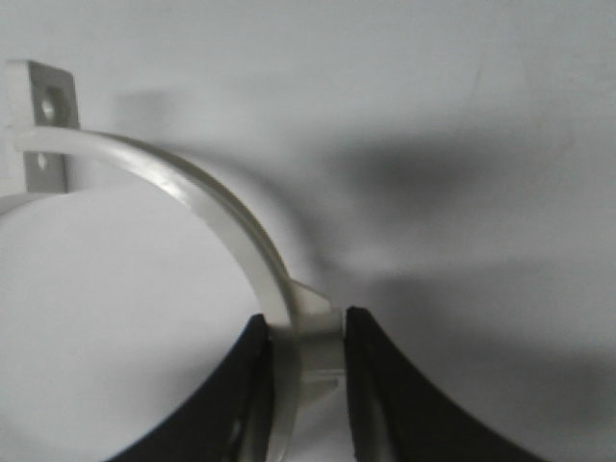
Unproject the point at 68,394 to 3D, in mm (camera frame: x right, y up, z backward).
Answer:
(-79, -58, -159)

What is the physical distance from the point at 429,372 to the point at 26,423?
0.14m

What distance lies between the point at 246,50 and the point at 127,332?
102 mm

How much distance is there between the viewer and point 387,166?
0.518 feet

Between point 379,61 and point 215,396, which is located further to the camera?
point 379,61

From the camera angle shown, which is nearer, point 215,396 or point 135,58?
point 215,396

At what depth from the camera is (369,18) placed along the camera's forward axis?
0.16 m

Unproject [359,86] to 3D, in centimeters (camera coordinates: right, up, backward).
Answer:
(1.8, 4.4, -15.8)

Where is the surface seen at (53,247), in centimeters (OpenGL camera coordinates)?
(-8.3, -0.9, -15.7)

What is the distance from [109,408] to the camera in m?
0.16

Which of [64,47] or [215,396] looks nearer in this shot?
[215,396]

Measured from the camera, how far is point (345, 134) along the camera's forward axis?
6.23 inches

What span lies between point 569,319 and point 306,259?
8.8cm

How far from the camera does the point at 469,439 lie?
0.06 m

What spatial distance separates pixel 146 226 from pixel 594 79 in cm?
15.3

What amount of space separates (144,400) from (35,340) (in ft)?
0.14

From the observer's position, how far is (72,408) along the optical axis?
0.16 metres

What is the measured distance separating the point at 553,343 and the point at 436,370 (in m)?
0.04

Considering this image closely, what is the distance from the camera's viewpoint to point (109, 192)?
15.4cm

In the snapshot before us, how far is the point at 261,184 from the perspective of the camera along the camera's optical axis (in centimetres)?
16.0

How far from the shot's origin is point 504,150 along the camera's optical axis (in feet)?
0.51
